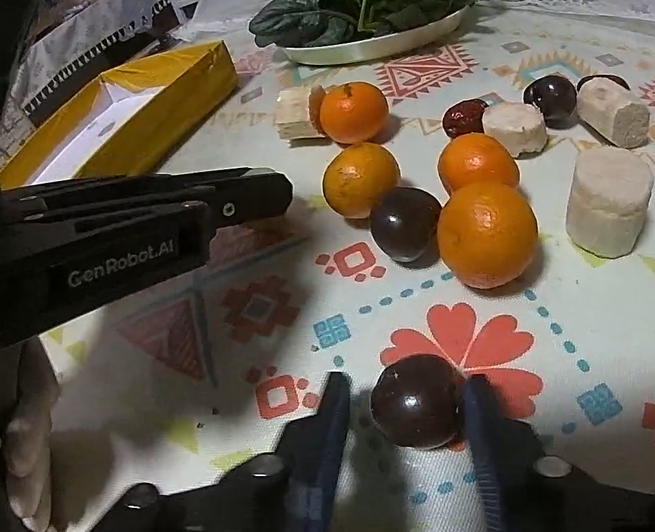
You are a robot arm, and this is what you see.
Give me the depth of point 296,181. Approx. 22.5 centimeters
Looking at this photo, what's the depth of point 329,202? Approx. 17.6 centimeters
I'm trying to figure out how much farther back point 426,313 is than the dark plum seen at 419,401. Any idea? Approx. 4.1 centimeters
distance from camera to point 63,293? Approx. 8.7 centimeters
